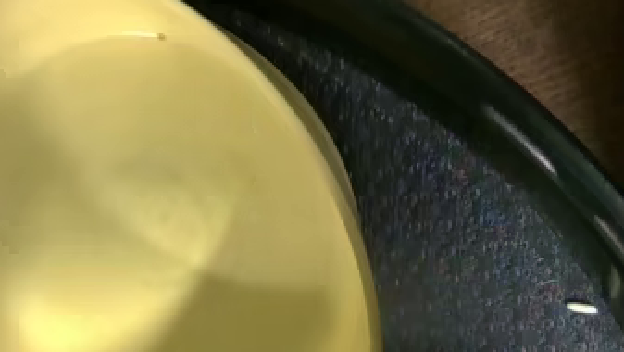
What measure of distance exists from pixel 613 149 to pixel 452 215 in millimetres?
36

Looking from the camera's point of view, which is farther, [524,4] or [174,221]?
[174,221]

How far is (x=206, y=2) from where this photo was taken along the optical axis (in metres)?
0.127

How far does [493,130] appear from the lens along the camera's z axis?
0.112 m

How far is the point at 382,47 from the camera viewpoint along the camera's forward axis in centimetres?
11.1

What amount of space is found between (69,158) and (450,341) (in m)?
0.098

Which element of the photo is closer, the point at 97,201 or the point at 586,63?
the point at 586,63

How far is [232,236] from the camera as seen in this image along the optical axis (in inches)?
5.57

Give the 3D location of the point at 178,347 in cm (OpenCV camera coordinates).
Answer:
(-3.2, 4.2, 15.0)

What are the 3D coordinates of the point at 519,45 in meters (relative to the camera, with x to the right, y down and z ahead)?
(0.042, -0.027, 0.119)

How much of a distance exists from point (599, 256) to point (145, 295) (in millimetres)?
105

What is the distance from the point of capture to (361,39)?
0.114m

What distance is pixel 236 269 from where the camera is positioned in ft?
0.471

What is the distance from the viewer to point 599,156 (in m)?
0.121

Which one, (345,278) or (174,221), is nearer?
(345,278)

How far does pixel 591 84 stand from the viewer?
0.117 meters

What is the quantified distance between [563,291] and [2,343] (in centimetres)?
13.1

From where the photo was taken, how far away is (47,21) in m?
0.124

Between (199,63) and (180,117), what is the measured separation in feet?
0.045

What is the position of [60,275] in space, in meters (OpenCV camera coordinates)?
(-0.060, 0.024, 0.151)

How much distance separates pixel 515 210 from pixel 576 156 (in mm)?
22
